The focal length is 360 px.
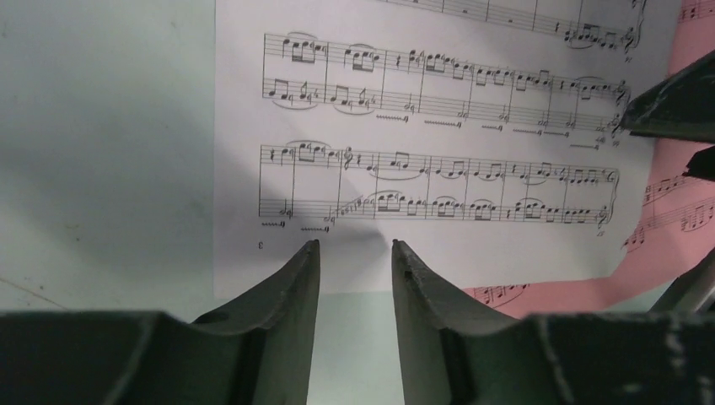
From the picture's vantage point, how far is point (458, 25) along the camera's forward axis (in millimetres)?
150

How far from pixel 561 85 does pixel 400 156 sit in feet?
0.283

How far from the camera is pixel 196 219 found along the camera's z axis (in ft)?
0.453

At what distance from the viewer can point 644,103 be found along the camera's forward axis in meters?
0.147

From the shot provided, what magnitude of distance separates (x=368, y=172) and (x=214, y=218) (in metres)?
0.064

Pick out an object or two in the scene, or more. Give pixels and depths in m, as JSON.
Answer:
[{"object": "white printed sheet-music page", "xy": [422, 126], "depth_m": 0.155}, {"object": "pink paper page", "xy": [675, 240], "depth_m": 0.212}]

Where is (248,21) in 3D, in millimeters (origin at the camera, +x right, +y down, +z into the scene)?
(-40, -65, 129)

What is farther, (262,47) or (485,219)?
(485,219)

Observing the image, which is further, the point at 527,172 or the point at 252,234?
the point at 527,172

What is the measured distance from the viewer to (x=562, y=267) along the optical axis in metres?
0.193

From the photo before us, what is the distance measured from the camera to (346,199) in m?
0.152

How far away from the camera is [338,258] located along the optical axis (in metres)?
0.157

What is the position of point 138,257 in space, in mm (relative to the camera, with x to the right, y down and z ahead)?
(-83, 21, 135)

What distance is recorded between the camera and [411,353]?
0.310ft

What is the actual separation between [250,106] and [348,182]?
0.048 metres

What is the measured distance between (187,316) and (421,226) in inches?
4.13

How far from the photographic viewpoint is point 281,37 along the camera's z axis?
13.2 cm
